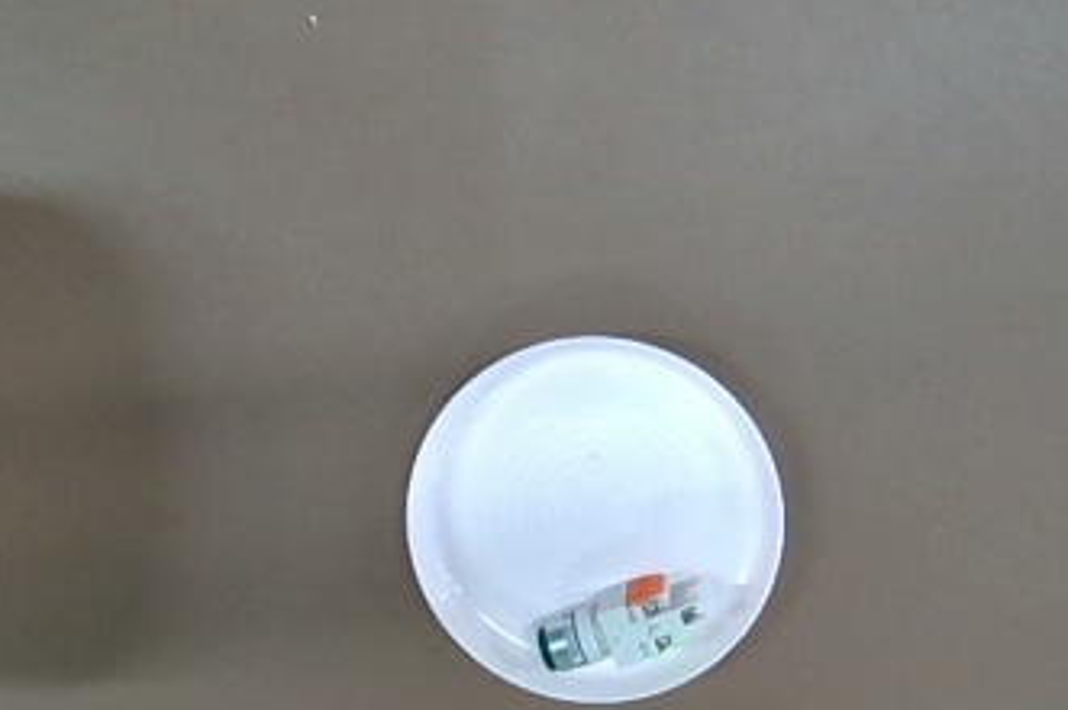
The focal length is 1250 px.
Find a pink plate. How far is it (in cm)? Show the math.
Position in the image: (566, 450)
Opposite edges: (408, 521), (785, 521)
Apparent span = 785 - 408 = 377 px
True span ≈ 18.4 cm
Distance from the camera = focal length · true span / apparent span = 1250 · 18.4 / 377 = 61.0 cm
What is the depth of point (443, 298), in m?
0.611
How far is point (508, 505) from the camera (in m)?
0.612
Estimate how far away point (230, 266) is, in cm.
61.1
